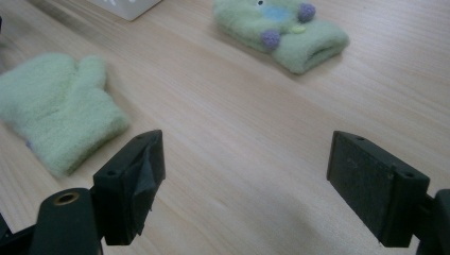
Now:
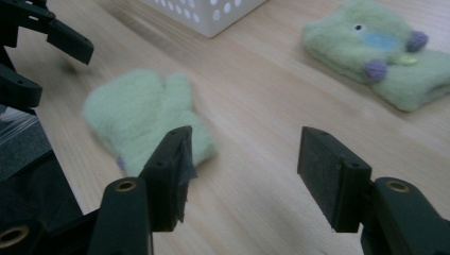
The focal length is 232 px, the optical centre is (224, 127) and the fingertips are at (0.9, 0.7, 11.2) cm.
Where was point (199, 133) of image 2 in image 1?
[107, 107]
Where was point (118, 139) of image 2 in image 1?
[22, 121]
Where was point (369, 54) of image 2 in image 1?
[265, 25]
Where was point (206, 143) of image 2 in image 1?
[113, 116]
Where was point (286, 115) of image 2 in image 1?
[195, 86]
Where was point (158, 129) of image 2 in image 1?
[66, 108]
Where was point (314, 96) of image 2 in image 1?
[223, 67]
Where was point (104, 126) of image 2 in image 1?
[8, 110]
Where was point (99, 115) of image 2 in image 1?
[3, 99]
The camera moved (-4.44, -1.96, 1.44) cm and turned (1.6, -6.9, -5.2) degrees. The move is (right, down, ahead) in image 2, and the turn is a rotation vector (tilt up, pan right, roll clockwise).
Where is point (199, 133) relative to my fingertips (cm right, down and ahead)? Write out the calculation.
Same point in image 1: (107, 107)
Lens distortion: small
With the camera's turn undone = (107, 107) rotated by (-1.6, 6.9, 5.2) degrees = (142, 106)
Disparity in x = 142 - 199 = -57 px
Pixels from centre = 142 - 224 = -82 px
Depth = (focal length * move right - pixels from centre * move ahead) / disparity = (232 * (-4.44) - (-82) * 1.44) / (-57) = (-1030.08 - (-118.08)) / (-57) = -912 / (-57) = 16.0 cm
Right of the camera = (x - centre x) * depth / focal length = (199 - 224) * 16.0 / 232 = -1.7 cm
Down from the camera = (y - centre y) * depth / focal length = (133 - 127) * 16.0 / 232 = 0.4 cm
From the fingertips = (right, down, depth) - fingertips = (-1.7, 0.4, 16.0) - (0.9, 0.7, 11.2) = (-2.6, -0.3, 4.8) cm
Between the fingers? no
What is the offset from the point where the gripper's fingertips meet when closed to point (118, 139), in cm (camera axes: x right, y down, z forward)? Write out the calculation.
Same point in image 1: (22, 121)
Lens distortion: small
With the camera's turn undone = (22, 121) rotated by (-1.6, 6.9, 5.2) degrees = (68, 112)
Disparity in x = 68 - 118 = -50 px
Pixels from centre = 68 - 224 = -156 px
Depth = (focal length * move right - pixels from centre * move ahead) / disparity = (232 * (-4.44) - (-156) * 1.44) / (-50) = (-1030.08 - (-224.64)) / (-50) = -805.44 / (-50) = 16.1 cm
Right of the camera = (x - centre x) * depth / focal length = (118 - 224) * 16.1 / 232 = -7.4 cm
Down from the camera = (y - centre y) * depth / focal length = (139 - 127) * 16.1 / 232 = 0.8 cm
From the fingertips = (right, down, depth) - fingertips = (-7.4, 0.8, 16.1) - (0.9, 0.7, 11.2) = (-8.3, 0.1, 4.9) cm
Between the fingers? no
